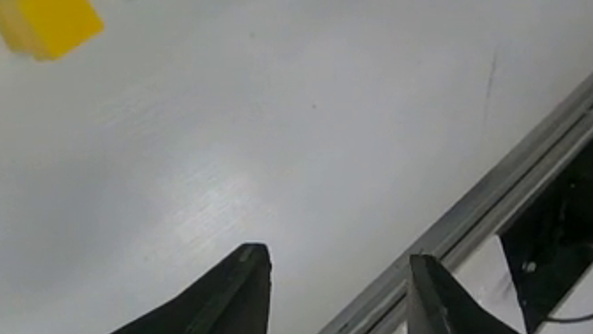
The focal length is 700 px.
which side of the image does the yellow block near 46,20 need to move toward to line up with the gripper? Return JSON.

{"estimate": "right"}

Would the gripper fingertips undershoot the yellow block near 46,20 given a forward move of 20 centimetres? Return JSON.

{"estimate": false}

